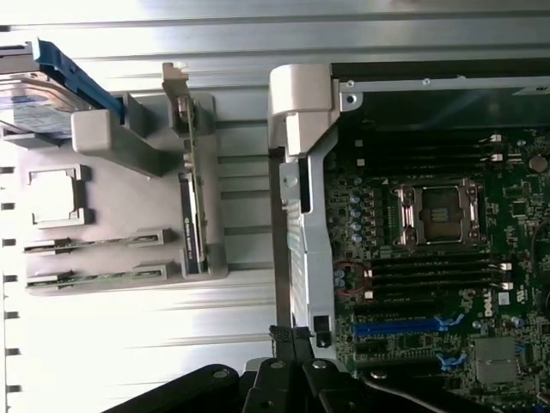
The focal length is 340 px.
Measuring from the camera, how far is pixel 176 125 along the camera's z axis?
34.5cm

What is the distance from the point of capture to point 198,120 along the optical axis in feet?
1.111

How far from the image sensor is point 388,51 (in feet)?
1.280

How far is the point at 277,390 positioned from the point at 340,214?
0.283 m

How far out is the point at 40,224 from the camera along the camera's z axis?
354 mm

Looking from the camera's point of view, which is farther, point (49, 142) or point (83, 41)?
point (83, 41)

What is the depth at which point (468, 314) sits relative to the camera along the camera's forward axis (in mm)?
363

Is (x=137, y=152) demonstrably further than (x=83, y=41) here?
No

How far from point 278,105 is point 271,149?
0.124 metres

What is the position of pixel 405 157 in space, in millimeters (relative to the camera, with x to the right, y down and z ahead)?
(141, -57, 364)

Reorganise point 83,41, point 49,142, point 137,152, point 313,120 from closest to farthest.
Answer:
1. point 313,120
2. point 137,152
3. point 49,142
4. point 83,41

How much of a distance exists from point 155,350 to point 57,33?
376 millimetres

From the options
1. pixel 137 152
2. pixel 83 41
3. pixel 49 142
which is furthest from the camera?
pixel 83 41

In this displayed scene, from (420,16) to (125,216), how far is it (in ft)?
1.337

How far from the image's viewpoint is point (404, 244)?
1.187 feet

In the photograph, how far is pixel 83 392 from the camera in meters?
0.367

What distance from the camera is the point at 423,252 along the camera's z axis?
360mm

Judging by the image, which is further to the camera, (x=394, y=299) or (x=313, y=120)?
(x=394, y=299)

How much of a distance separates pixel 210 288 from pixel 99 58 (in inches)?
11.46

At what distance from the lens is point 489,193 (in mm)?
367

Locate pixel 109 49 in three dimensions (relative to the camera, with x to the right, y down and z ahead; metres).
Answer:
(-0.189, -0.184, 0.383)

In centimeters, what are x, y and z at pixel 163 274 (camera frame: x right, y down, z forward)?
(-11.3, 6.5, 34.6)

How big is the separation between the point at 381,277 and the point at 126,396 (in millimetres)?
307
